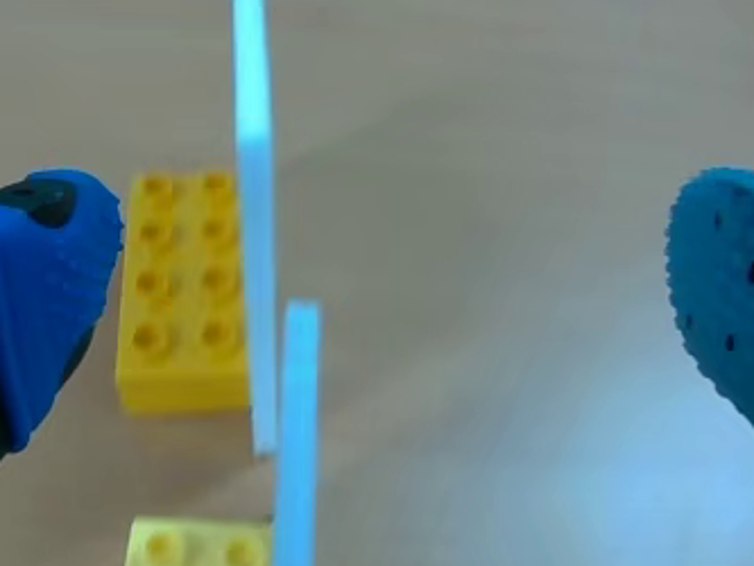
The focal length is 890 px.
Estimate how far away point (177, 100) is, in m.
0.289
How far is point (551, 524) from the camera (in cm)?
20.4
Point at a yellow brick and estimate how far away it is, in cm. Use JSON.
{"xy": [184, 327], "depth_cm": 20.3}
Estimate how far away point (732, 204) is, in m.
0.107
